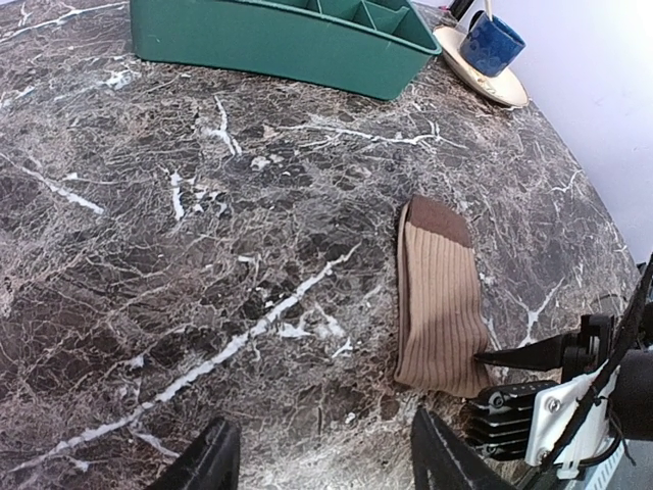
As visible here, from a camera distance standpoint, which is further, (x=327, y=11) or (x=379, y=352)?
(x=327, y=11)

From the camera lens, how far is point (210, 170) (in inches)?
9.68

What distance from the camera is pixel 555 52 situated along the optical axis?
1.760 ft

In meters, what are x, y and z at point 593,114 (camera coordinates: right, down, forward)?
(0.537, -0.255, 0.502)

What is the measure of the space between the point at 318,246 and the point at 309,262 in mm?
15

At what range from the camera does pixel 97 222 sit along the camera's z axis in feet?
0.652

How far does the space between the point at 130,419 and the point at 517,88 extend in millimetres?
691

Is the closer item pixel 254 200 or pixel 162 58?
pixel 254 200

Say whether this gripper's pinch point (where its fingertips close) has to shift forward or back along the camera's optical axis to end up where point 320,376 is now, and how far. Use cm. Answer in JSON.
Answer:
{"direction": "forward", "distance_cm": 11.5}

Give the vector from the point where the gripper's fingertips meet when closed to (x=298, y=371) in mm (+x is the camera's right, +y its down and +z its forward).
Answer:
(-14, 22, 112)

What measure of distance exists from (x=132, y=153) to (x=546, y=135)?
0.633 m

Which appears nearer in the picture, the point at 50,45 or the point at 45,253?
the point at 45,253

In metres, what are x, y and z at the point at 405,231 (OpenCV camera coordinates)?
(0.071, -0.012, 0.278)

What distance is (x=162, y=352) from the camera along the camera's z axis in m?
0.181

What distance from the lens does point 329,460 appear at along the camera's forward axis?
184mm

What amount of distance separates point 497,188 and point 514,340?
0.180 meters

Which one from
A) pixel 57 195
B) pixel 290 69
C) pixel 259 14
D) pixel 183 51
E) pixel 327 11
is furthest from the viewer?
pixel 327 11

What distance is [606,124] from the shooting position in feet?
1.586

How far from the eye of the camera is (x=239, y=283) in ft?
0.712

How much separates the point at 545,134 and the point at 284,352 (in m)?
0.592

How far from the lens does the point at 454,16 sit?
688 millimetres

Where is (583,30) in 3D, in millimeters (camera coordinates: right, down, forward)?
(534, -434, 468)

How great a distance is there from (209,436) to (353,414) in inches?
5.83

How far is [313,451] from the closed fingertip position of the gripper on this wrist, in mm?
114

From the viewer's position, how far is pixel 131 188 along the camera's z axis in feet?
0.713

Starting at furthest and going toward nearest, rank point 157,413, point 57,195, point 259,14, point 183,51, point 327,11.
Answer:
point 327,11 → point 183,51 → point 259,14 → point 57,195 → point 157,413

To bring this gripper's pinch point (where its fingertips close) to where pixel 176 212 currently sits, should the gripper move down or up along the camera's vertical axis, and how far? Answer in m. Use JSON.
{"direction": "up", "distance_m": 0.076}
